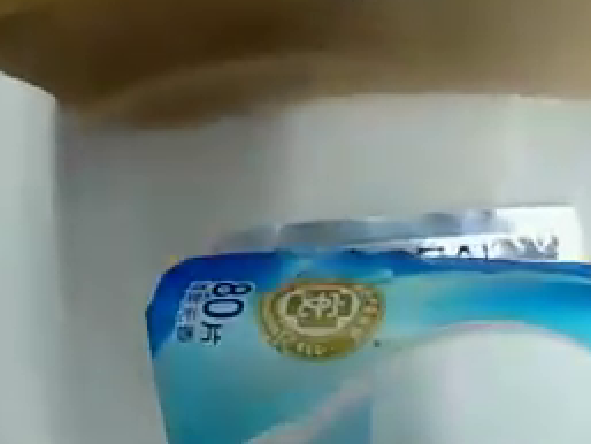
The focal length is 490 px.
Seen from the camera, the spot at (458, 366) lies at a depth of 6.3 cm.
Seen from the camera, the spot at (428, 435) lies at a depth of 6.2 cm.
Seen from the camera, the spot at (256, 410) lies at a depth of 7.1 cm.
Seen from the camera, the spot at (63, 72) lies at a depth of 9.5 cm.
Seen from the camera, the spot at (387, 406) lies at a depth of 6.4 cm.
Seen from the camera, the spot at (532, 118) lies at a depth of 14.4 cm.
